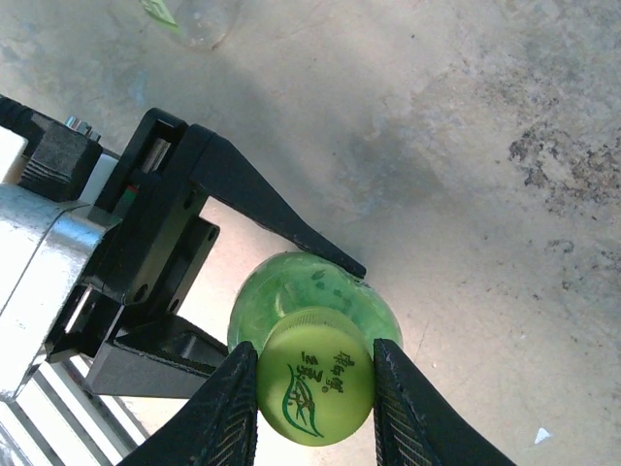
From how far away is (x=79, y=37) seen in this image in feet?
1.120

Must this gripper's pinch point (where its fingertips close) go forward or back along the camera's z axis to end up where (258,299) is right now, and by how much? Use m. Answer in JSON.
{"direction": "forward", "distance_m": 0.033}

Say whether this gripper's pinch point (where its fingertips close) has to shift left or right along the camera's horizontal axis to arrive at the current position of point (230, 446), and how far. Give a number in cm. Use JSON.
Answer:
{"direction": "left", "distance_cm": 1.7}

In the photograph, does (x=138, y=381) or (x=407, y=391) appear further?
(x=138, y=381)

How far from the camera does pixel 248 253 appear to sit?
0.317m

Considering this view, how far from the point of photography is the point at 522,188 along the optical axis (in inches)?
12.40

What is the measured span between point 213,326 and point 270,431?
0.095 metres

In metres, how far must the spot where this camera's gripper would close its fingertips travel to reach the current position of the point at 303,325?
0.009

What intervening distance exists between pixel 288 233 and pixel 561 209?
0.274 m

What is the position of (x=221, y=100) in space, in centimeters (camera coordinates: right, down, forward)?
(-7.8, -11.4, 33.1)

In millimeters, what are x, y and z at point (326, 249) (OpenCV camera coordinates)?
(6, 8, 150)

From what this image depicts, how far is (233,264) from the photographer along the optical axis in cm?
31.6

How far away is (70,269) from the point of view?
7.6 centimetres

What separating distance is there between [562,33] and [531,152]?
11.1 centimetres

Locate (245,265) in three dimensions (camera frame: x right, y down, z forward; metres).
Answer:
(-0.054, 0.029, 0.316)

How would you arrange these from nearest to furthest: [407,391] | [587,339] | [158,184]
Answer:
[407,391] < [158,184] < [587,339]

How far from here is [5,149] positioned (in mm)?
79

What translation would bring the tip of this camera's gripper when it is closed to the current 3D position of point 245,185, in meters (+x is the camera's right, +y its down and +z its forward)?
(-0.025, -0.049, 0.045)

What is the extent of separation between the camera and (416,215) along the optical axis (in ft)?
1.036

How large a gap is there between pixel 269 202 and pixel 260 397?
0.235ft

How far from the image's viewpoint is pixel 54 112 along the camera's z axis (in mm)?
335

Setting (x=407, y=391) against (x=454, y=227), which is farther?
(x=454, y=227)

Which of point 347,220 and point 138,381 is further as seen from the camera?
point 347,220

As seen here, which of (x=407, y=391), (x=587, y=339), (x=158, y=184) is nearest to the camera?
(x=407, y=391)

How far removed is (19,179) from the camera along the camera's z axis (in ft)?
0.273

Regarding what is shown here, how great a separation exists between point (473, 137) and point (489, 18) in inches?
4.29

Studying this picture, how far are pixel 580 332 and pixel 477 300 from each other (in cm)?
8.5
